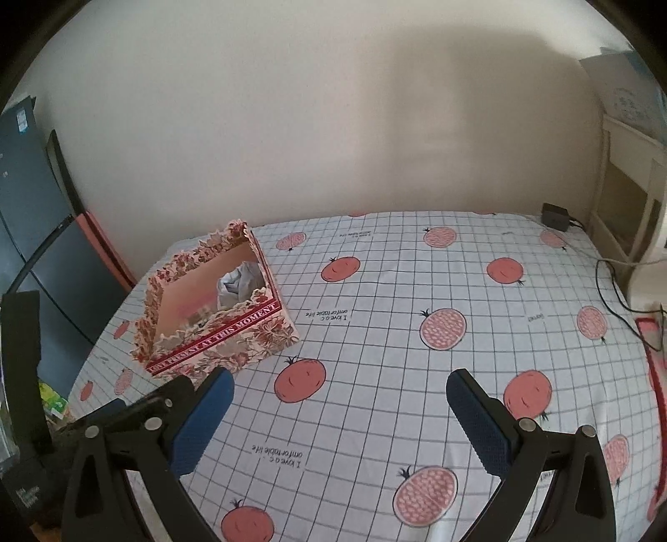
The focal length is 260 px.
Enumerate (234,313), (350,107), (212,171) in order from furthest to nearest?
(212,171), (350,107), (234,313)

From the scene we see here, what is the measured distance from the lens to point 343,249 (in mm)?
501

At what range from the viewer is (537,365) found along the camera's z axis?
241 mm

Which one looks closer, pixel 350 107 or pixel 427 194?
pixel 350 107

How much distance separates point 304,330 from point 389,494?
0.259 meters

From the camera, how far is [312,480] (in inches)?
8.74

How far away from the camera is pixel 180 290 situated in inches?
18.14

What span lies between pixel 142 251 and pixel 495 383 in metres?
1.519

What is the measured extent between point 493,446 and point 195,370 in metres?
0.359

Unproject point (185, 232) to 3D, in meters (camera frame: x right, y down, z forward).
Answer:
(-0.611, -0.237, 0.878)

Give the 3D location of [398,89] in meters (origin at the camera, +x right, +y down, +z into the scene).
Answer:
(0.127, -0.423, 0.400)

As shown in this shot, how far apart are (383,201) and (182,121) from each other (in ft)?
2.135

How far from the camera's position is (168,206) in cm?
79.9

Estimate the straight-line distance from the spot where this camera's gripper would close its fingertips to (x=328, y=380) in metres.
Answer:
0.199

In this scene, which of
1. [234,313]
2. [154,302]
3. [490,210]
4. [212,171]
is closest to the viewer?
[234,313]

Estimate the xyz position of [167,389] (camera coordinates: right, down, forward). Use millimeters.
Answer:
(-89, 51, 105)

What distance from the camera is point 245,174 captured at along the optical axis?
64.2 cm

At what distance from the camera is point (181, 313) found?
47.2cm

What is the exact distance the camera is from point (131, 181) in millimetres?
733

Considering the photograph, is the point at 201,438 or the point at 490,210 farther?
the point at 490,210

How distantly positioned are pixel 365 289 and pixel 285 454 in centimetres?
27.3

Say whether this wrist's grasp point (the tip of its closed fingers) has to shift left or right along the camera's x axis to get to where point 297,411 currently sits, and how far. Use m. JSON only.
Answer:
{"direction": "left", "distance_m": 0.051}

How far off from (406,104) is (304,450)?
2.072 feet

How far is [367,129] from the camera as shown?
1.599 ft

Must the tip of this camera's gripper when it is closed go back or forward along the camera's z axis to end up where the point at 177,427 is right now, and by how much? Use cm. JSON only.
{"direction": "back", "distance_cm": 6.6}

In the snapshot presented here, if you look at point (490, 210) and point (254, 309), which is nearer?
point (254, 309)

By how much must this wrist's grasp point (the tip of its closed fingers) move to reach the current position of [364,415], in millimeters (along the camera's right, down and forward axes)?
(29, 105, 138)
